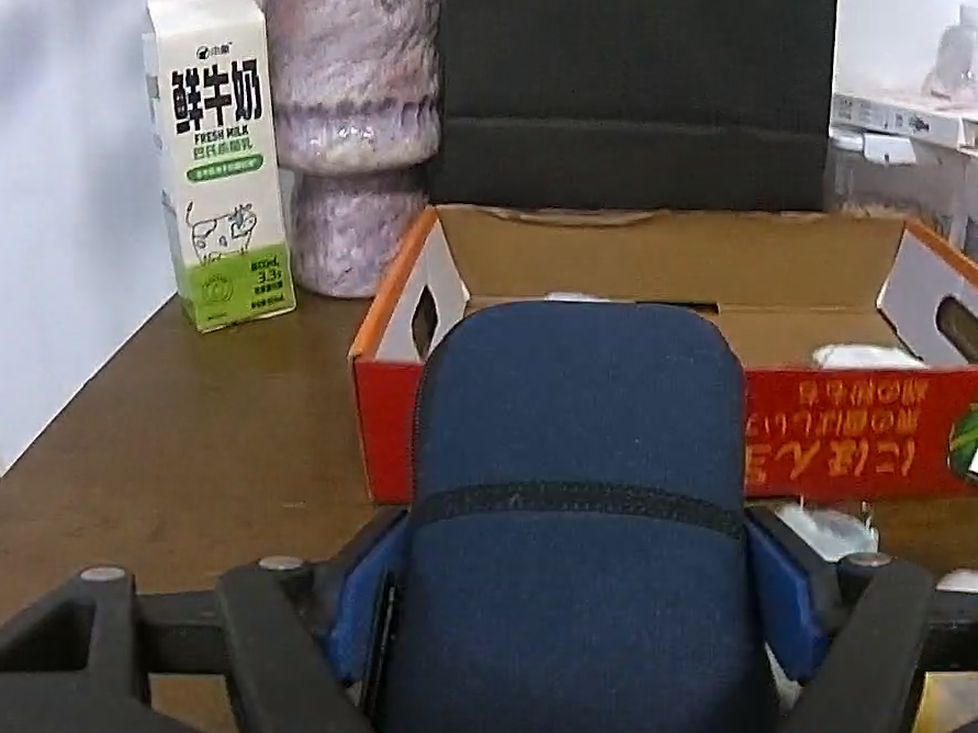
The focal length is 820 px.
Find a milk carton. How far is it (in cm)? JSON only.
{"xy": [218, 149], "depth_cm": 47.3}
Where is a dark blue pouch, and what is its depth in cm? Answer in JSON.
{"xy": [575, 536], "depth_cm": 12.6}
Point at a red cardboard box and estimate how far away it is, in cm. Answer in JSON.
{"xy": [857, 441], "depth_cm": 33.6}
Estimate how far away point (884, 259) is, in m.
0.542
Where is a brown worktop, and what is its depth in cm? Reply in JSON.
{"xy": [164, 425], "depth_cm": 40.0}
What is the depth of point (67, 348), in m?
0.698
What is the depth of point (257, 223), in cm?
50.4
